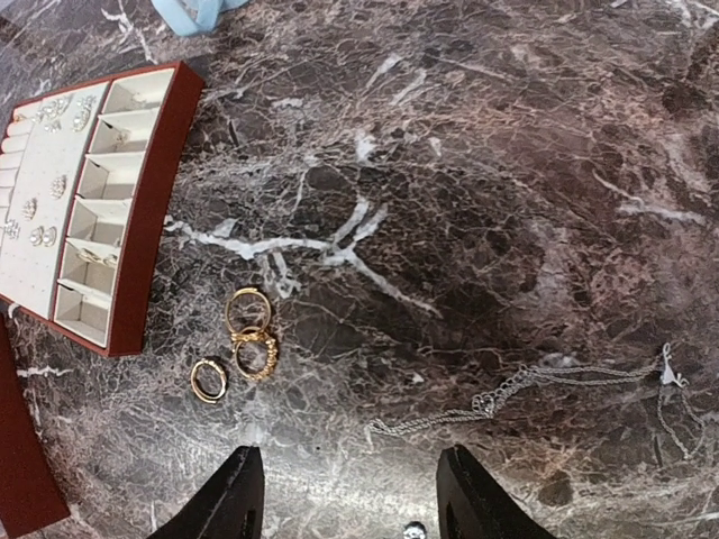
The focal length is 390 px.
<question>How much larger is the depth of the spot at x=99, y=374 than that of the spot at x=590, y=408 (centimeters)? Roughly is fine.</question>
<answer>6 centimetres</answer>
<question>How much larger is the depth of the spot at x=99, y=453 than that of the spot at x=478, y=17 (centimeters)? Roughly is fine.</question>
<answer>3 centimetres</answer>
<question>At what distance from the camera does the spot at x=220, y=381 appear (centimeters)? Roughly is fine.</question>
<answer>17 centimetres</answer>
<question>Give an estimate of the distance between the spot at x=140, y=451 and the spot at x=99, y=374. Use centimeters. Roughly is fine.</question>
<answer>5 centimetres</answer>
